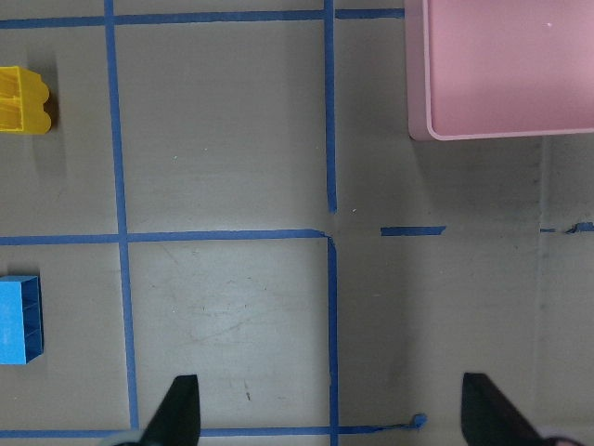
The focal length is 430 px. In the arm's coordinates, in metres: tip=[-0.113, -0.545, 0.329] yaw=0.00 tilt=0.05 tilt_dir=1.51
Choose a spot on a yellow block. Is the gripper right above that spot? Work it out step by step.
Yellow block: at (23, 90)
Spot straight below the gripper: (311, 257)
Error right in the picture ≈ -0.285 m
Error up in the picture ≈ 0.182 m
Picture right, in the arm's axes = (cos(yaw), sin(yaw)) = (cos(0.00), sin(0.00)) = (1.000, 0.000)
Picture up, in the arm's axes = (-sin(yaw), cos(yaw)) = (0.000, 1.000)
Move = error right · picture right + error up · picture up = -0.285 · (1.000, 0.000) + 0.182 · (0.000, 1.000) = (-0.285, 0.182) m
Goal = tip + move = (-0.113, -0.545) + (-0.285, 0.182) = (-0.398, -0.363) m
Length of the move = √((-0.285)² + 0.182²) = 0.338 m
Lined up (within 0.02 m)? 0.338 ≥ 0.02, so no
